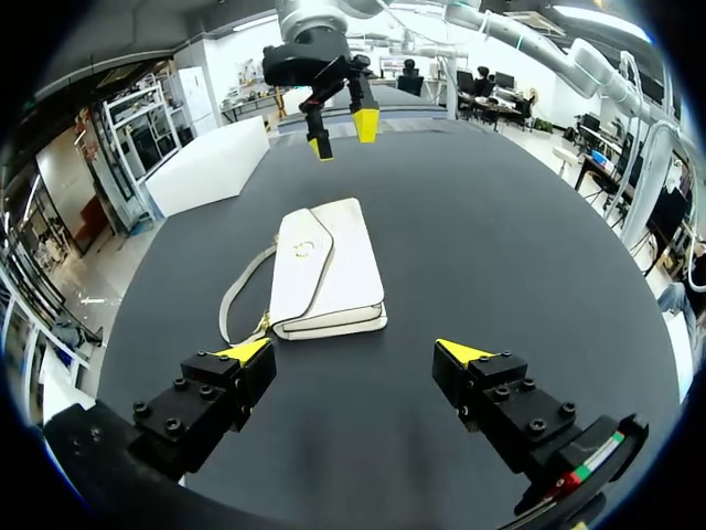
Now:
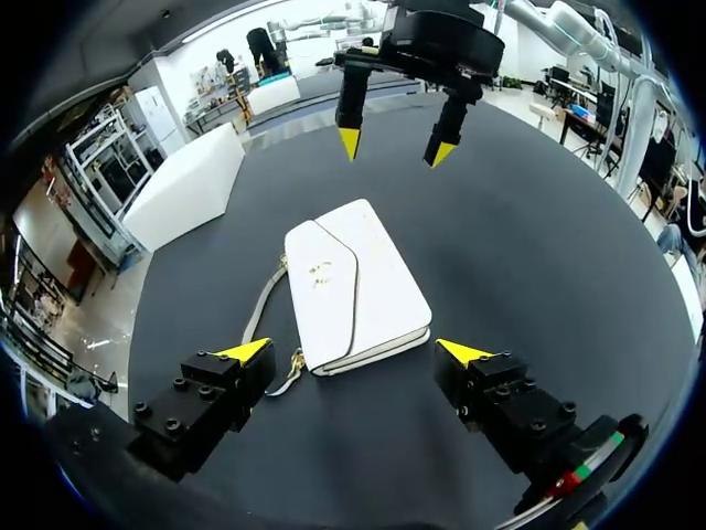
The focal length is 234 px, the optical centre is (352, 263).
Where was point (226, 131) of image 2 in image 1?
[256, 124]
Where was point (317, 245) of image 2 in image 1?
[305, 228]
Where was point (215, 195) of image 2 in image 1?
[233, 178]
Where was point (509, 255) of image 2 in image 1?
[483, 269]
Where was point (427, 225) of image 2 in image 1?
[411, 231]
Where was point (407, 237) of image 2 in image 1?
[389, 238]
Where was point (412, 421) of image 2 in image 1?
[351, 398]
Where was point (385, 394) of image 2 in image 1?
[333, 367]
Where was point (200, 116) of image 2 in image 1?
[236, 105]
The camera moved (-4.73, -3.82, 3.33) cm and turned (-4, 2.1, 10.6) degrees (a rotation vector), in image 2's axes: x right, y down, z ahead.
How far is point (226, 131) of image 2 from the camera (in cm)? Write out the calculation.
Same point in image 1: (256, 124)
Lens distortion: too large to triangulate
Depth by eye ≈ 59.8 cm
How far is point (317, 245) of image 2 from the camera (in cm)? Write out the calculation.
Same point in image 1: (305, 228)
Lens distortion: small
With the camera's turn undone = (305, 228) rotated by (4, -2.1, -10.6) degrees = (288, 221)
Disparity in x = 288 - 317 = -29 px
Pixels from centre = 288 - 352 = -64 px
Depth = (focal length * move right - pixels from centre * move ahead) / disparity = (234 * (-4.73) - (-64) * 3.33) / (-29) = (-1106.82 - (-213.12)) / (-29) = -893.7 / (-29) = 30.8 cm
